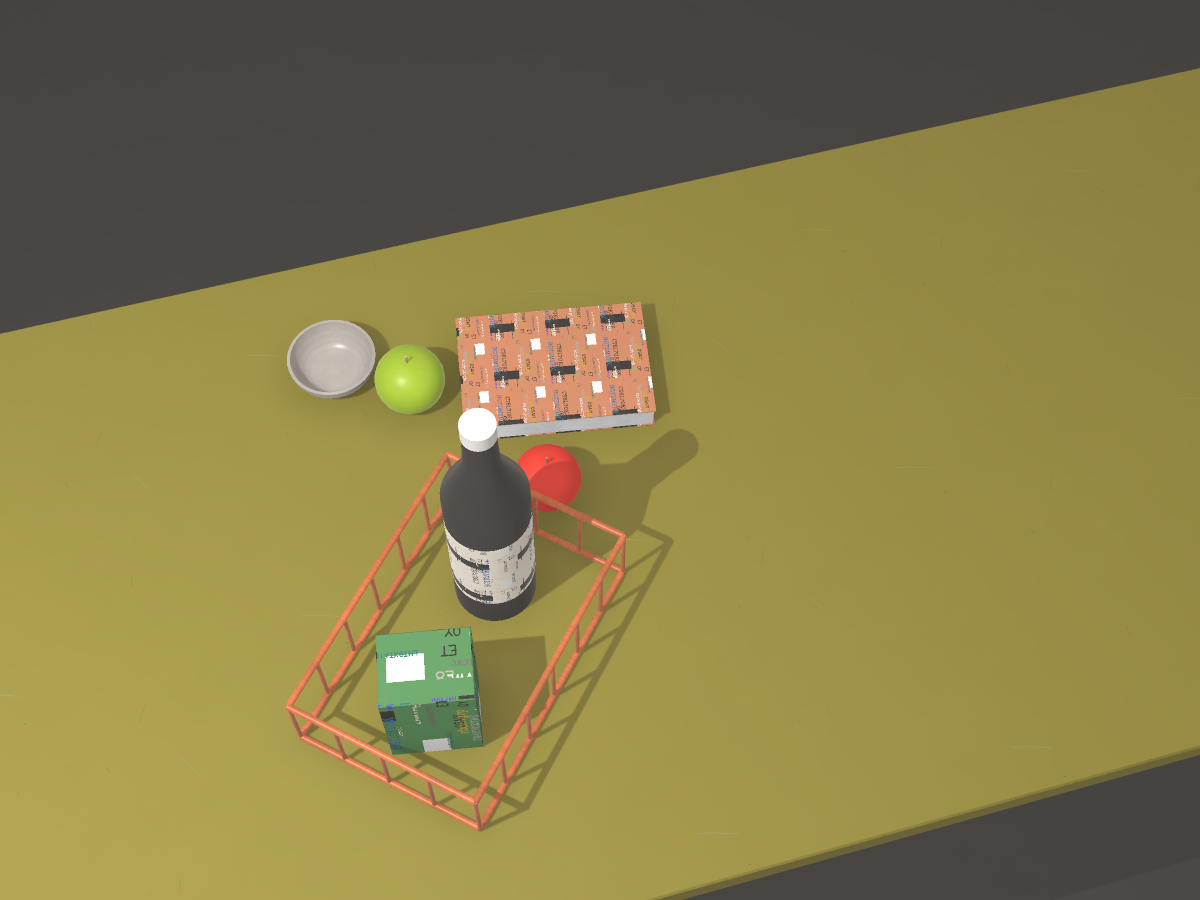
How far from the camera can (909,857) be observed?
2110mm

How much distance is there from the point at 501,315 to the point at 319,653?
0.413 m

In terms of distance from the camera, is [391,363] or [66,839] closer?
[66,839]

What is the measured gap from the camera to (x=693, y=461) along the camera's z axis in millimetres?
1656

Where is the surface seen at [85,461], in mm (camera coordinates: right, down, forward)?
(-497, 11, 1652)

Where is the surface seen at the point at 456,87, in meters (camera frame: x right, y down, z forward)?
(-0.226, -0.571, 2.692)

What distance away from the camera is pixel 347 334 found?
170.4cm

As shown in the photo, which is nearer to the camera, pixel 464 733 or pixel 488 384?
pixel 464 733

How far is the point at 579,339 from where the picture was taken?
1.691 metres

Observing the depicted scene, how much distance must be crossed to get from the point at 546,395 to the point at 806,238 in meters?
0.339

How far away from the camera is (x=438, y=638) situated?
4.712ft

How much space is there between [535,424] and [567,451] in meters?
0.061

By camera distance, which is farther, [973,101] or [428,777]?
[973,101]

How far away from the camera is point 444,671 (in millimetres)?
1422

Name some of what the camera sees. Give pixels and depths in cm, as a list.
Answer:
- bowl (331, 358): 170.5 cm
- box (429, 690): 141.4 cm

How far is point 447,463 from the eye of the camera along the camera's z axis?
1.580 meters

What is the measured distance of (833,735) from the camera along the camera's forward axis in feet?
5.001

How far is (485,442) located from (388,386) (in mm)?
332
